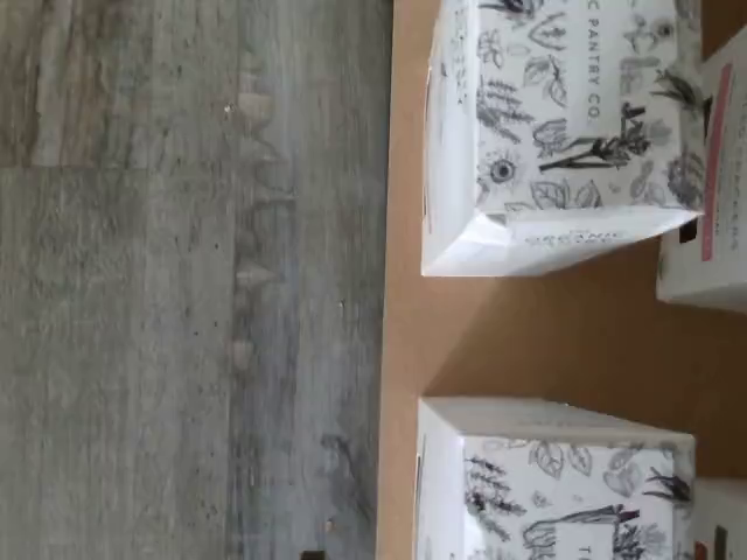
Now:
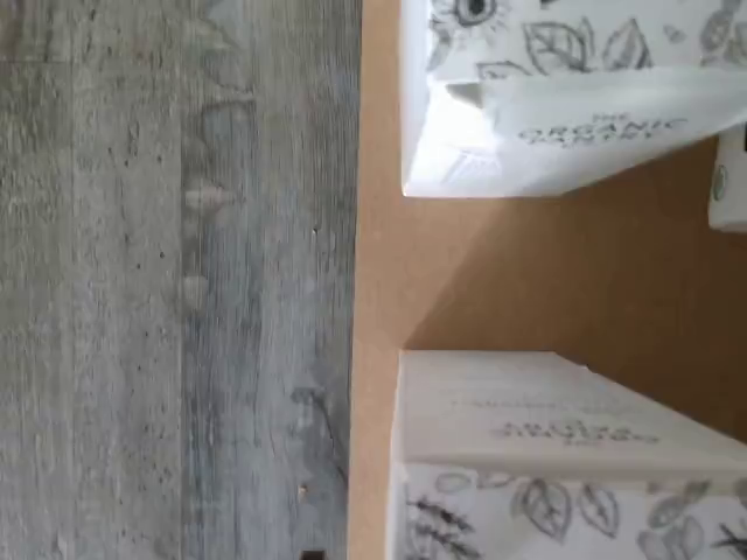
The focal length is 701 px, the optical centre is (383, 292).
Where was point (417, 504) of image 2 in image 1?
[471, 460]
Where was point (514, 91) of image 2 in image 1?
[524, 218]
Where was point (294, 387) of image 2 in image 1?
[323, 435]
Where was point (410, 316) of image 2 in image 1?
[426, 371]
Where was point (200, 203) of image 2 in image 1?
[248, 282]
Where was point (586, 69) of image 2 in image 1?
[566, 207]
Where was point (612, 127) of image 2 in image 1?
[581, 236]
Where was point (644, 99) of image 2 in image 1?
[599, 222]
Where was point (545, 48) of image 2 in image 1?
[543, 195]
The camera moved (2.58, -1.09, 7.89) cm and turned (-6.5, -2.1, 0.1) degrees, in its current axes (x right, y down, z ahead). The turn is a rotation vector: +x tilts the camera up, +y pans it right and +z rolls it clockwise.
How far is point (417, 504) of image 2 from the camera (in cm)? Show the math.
In image 1: (471, 460)
Lens distortion: small
Without the rotation = (471, 460) rotated by (6.5, 2.1, -0.1) degrees = (495, 378)
Disparity in y = 378 - 504 = -126 px
Pixels from centre = 378 - 292 = 86 px
Depth = (focal length × move down - pixels from centre × move ahead) / disparity = (701 × (-1.09) - 86 × 7.89) / (-126) = (-764.09 - 678.54) / (-126) = -1442.63 / (-126) = 11.4 cm
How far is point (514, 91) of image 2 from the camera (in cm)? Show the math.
In image 1: (524, 218)
Lens distortion: small
Without the rotation = (524, 218) rotated by (6.5, 2.1, -0.1) degrees = (554, 135)
Disparity in y = 135 - 91 = 44 px
Pixels from centre = 135 - 292 = -157 px
Depth = (focal length × move down - pixels from centre × move ahead) / disparity = (701 × (-1.09) - (-157) × 7.89) / 44 = (-764.09 - (-1238.73)) / 44 = 474.64 / 44 = 10.8 cm
